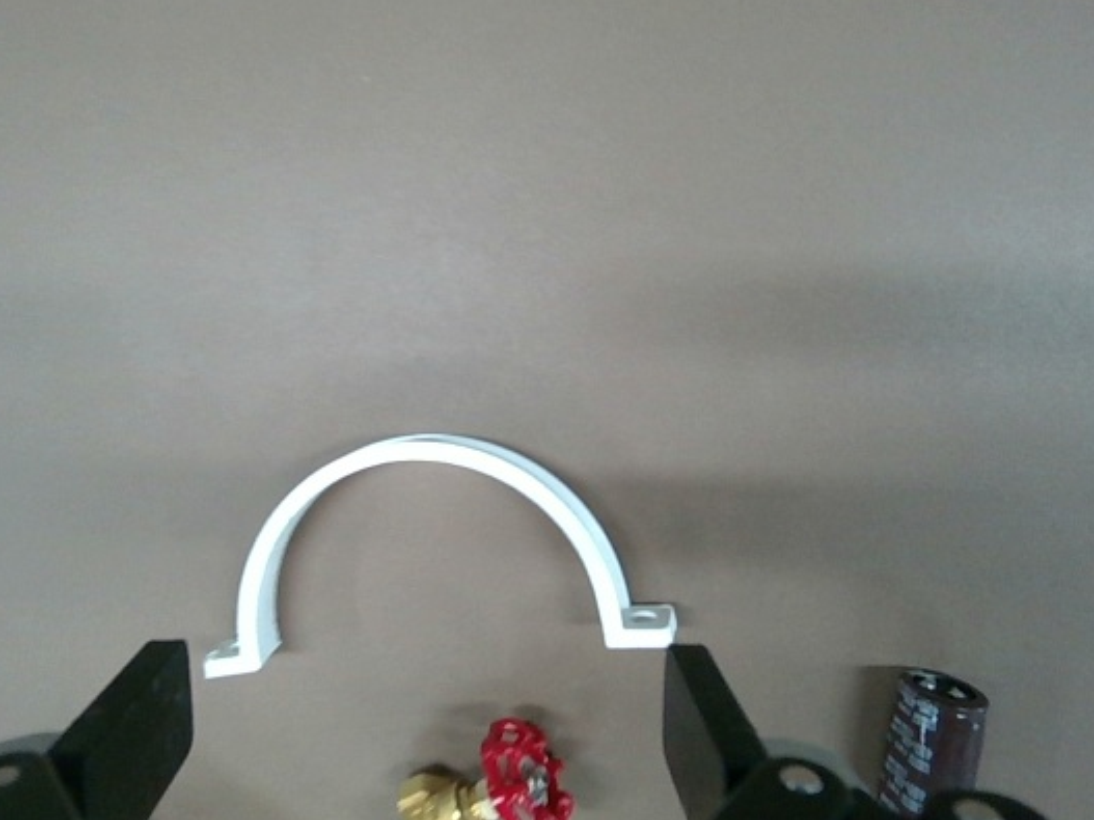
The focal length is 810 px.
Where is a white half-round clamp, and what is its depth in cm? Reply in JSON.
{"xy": [644, 625], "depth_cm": 31.3}
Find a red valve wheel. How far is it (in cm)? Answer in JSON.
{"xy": [534, 806], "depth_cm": 30.8}
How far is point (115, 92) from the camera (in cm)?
35.0
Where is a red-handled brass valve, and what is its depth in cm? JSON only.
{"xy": [445, 810], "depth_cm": 33.0}
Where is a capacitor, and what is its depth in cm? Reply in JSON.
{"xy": [939, 717], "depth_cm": 29.2}
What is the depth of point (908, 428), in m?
0.31
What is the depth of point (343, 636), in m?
0.36
